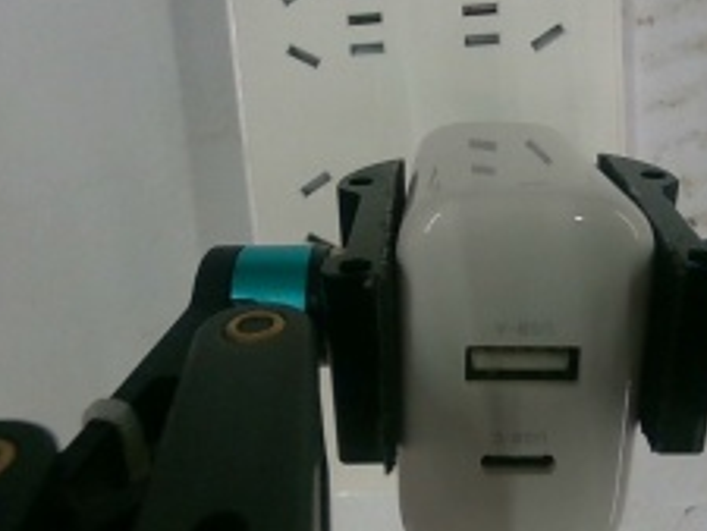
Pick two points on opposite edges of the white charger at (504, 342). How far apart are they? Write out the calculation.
True span: about 3.2 cm
Edge pixels: (403, 342), (639, 342)
Span in pixels = 639 - 403 = 236 px
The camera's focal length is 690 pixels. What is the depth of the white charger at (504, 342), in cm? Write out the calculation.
Depth = focal length * true span / span in pixels = 690 * 3.2 / 236 = 9.4 cm
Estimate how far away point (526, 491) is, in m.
0.10
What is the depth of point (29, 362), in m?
0.20
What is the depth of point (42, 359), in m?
0.20
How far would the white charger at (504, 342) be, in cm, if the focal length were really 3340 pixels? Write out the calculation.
Depth = focal length * true span / span in pixels = 3340 * 3.2 / 236 = 45.3 cm
